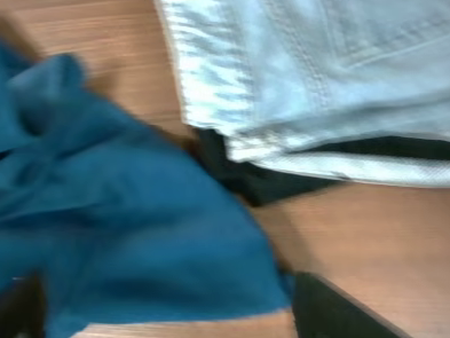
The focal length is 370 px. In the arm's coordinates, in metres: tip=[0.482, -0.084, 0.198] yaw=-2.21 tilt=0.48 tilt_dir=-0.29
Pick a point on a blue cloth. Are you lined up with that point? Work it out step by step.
Blue cloth: at (16, 181)
Spot straight below the gripper: (222, 201)
Offset right in the image ≈ -0.178 m
Offset up in the image ≈ 0.011 m
Image right, in the arm's axes = (cos(yaw), sin(yaw)) = (cos(-2.21), sin(-2.21)) = (-0.597, -0.803)
Image up, in the arm's axes = (-sin(yaw), cos(yaw)) = (0.803, -0.597)
Move = offset right × image right + offset up × image up = -0.178 × (-0.597, -0.803) + 0.011 × (0.803, -0.597) = (0.115, 0.136) m
Target = tip + move = (0.482, -0.084) + (0.115, 0.136) = (0.597, 0.052) m
Length of the move = √(0.115² + 0.136²) = 0.178 m
Lined up (within 0.02 m)? 0.178 ≥ 0.02, so no
